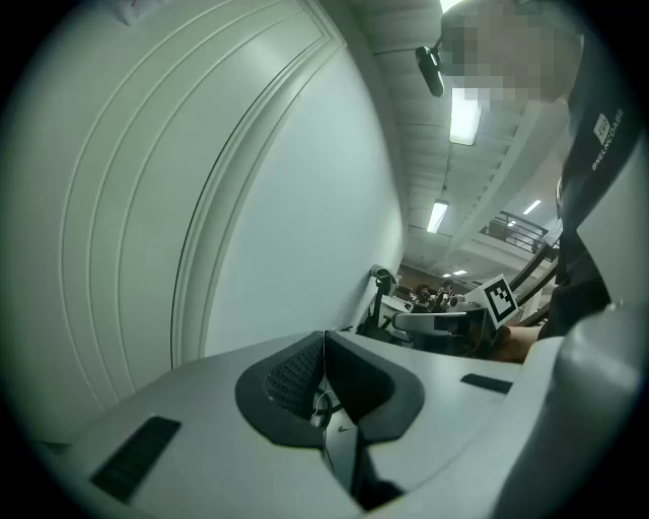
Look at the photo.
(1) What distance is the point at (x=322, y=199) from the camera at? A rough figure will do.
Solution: 79 cm
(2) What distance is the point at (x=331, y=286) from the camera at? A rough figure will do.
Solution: 118 cm
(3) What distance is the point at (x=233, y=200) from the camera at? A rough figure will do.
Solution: 41 cm
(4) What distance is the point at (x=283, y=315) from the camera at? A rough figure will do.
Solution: 83 cm
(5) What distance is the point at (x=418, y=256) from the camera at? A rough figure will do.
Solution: 498 cm
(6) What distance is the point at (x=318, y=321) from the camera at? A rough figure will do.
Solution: 122 cm
